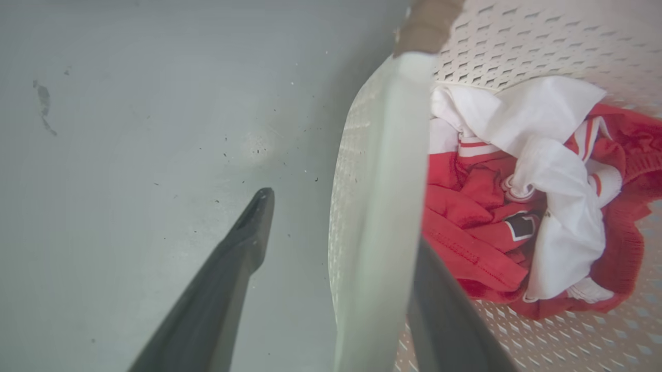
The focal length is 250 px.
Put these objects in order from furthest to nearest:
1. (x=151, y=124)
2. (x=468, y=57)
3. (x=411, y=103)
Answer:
(x=151, y=124) > (x=468, y=57) > (x=411, y=103)

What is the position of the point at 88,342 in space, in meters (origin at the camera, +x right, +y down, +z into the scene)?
(-0.225, 0.154, 0.222)

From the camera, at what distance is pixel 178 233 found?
23.3 centimetres

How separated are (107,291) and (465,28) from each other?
1.145ft

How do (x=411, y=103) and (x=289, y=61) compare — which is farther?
(x=289, y=61)

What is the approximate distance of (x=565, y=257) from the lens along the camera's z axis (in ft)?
0.626

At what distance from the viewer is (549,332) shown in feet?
0.697

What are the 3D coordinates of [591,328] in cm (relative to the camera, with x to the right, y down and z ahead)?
(23.4, 13.4, 20.9)

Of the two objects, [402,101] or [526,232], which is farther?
[526,232]

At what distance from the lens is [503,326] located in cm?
21.9

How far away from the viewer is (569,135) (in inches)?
7.61

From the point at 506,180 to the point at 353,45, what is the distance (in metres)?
0.170

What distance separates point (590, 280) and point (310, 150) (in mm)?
263

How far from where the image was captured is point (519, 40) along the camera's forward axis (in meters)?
0.145

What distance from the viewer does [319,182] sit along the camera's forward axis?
0.235 m

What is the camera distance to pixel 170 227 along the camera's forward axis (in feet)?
0.762

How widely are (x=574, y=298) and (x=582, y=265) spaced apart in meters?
0.039
